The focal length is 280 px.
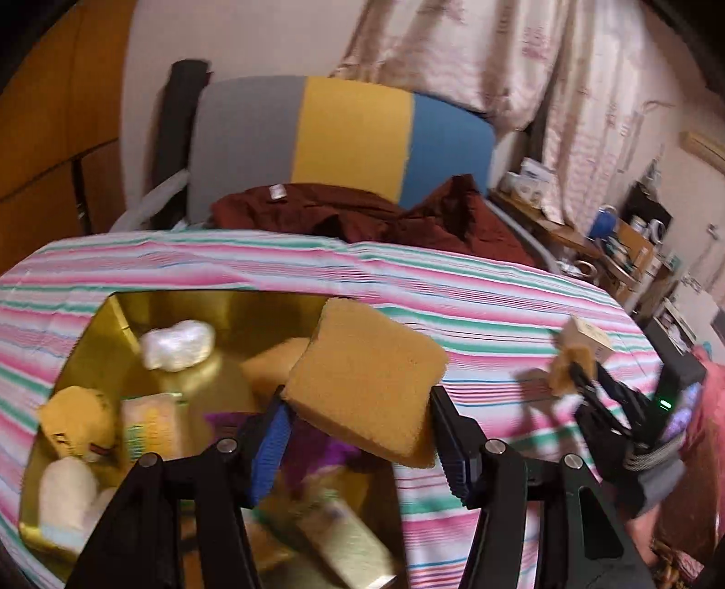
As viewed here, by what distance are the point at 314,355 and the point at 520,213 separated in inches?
49.82

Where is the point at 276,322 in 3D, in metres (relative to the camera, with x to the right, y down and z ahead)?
(-0.087, 0.027, 0.272)

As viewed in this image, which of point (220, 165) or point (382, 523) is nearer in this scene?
point (382, 523)

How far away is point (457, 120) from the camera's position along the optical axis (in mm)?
879

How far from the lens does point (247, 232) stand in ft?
1.45

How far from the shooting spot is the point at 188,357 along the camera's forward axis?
0.705 ft

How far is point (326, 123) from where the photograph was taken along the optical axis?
2.636 ft

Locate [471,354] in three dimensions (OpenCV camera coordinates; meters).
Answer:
(0.131, 0.070, 0.312)

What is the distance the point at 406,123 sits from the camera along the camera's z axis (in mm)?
850

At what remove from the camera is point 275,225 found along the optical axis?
775mm

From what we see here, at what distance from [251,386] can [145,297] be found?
15.8cm

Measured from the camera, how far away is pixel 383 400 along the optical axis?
0.324 feet

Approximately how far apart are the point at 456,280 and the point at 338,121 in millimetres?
704

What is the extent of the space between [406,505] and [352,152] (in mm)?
946

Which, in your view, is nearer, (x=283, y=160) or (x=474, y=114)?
(x=283, y=160)

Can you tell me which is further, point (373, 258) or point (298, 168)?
point (298, 168)

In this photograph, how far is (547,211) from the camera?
1122 millimetres

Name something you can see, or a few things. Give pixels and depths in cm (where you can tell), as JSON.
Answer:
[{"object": "white wad", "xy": [178, 341], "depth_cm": 20.8}, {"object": "yellow plush toy", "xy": [78, 422]}, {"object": "gold box", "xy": [111, 318]}, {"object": "thick yellow sponge", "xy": [366, 376], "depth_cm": 10.3}]
